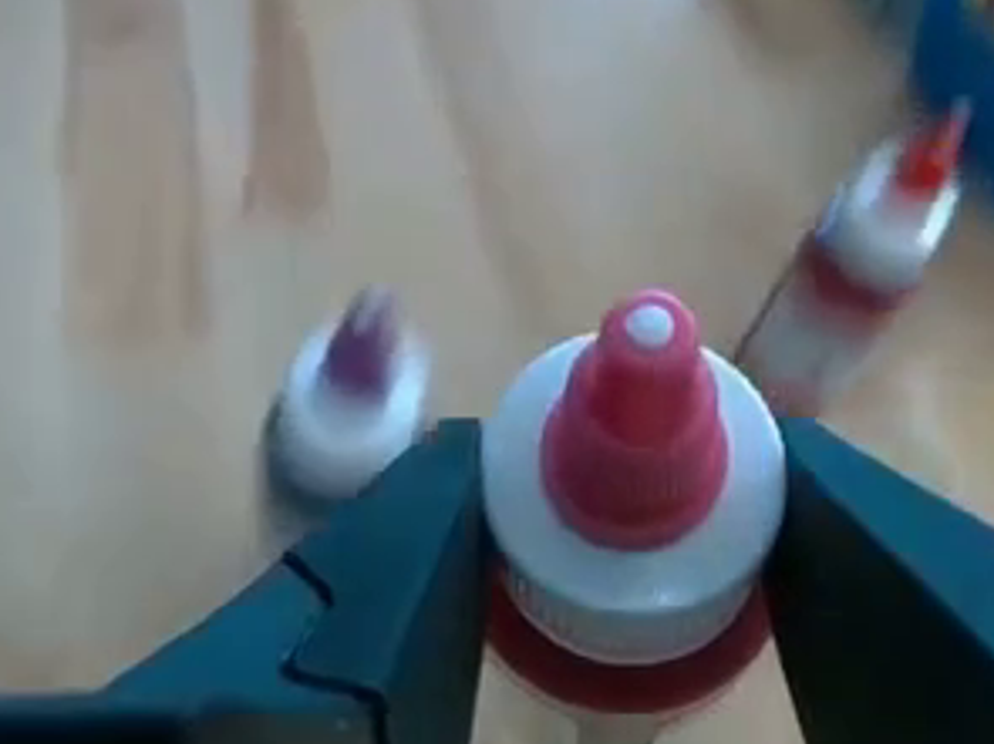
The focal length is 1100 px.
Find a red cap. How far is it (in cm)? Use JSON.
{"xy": [631, 452], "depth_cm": 8.4}
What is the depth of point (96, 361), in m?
0.315
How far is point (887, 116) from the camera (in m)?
0.486
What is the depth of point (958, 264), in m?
0.432
